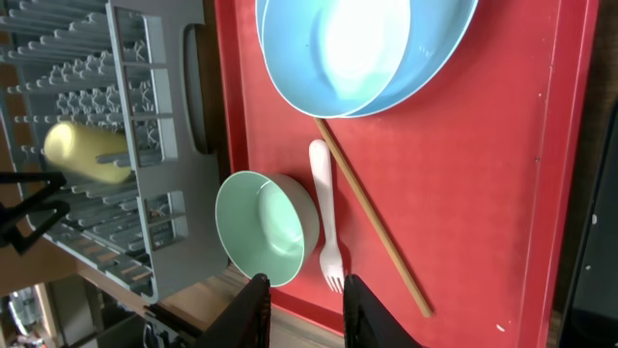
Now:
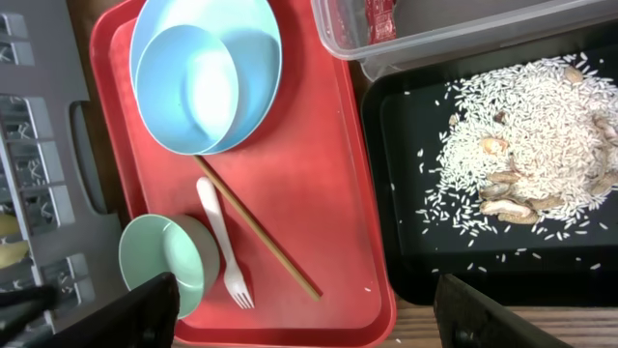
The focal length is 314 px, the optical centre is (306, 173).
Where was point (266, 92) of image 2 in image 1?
[432, 51]
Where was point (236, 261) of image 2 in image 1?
[337, 241]
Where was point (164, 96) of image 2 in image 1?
[293, 32]
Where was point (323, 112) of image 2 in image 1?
[512, 89]
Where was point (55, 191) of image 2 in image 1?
[162, 124]
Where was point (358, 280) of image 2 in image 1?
[492, 314]
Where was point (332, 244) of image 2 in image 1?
[469, 261]
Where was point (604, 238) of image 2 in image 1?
out of view
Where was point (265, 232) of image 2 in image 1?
[380, 221]
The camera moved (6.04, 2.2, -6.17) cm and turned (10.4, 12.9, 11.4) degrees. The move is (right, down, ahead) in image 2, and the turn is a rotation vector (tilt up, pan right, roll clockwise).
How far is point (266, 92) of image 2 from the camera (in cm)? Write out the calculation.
Same point in image 1: (432, 51)
Lens distortion: small
Without the rotation = (432, 51) rotated by (-10.4, -12.9, -11.4) degrees = (333, 104)
Parallax in x = 333 − 266 = 67 px
Pixels from centre = 333 − 306 = 27 px
Depth = (focal length × move right − pixels from centre × move ahead) ÷ parallax = (314 × 6.04 − 27 × (-6.17)) ÷ 67 = (1896.56 − (-166.59)) ÷ 67 = 2063.15 ÷ 67 = 30.8 cm
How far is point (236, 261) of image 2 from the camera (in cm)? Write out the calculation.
Same point in image 1: (337, 241)
Lens distortion: small
Without the rotation = (337, 241) rotated by (-10.4, -12.9, -11.4) degrees = (286, 303)
Parallax in x = 286 − 236 = 50 px
Pixels from centre = 286 − 306 = -20 px
Depth = (focal length × move right − pixels from centre × move ahead) ÷ parallax = (314 × 6.04 − (-20) × (-6.17)) ÷ 50 = (1896.56 − 123.4) ÷ 50 = 1773.16 ÷ 50 = 35.5 cm
